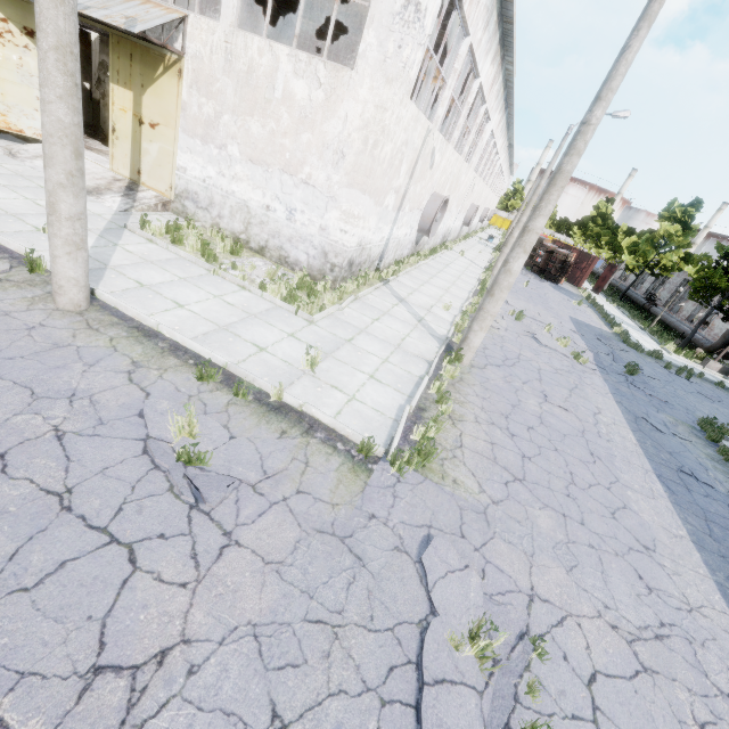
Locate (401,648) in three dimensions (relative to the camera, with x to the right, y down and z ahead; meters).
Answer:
(0.36, 2.73, 3.50)

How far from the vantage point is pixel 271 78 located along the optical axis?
976 centimetres

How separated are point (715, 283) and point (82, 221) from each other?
28.4 metres

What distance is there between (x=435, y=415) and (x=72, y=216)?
261 inches

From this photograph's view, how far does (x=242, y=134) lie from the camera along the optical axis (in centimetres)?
1060

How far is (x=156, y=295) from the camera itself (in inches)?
295

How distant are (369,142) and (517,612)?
10.2 meters

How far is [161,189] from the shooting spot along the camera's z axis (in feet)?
40.2

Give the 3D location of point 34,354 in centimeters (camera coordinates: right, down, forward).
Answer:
(-457, -13, 505)

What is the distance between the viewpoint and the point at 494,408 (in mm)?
8344

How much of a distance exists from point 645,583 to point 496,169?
138 feet

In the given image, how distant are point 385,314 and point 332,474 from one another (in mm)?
6849

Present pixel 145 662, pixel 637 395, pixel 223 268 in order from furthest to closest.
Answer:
pixel 637 395 > pixel 223 268 > pixel 145 662

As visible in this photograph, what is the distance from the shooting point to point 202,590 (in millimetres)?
3344

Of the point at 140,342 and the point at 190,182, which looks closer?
the point at 140,342

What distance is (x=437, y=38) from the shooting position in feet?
61.9

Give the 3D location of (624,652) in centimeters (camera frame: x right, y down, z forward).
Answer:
(305, 337, 427)

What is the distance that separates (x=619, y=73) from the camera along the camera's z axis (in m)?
6.82

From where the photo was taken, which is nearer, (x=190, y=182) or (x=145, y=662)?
(x=145, y=662)

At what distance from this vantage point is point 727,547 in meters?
6.79

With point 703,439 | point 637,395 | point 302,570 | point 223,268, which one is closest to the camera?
point 302,570

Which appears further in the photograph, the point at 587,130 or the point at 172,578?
the point at 587,130

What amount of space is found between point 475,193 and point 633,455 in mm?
29167
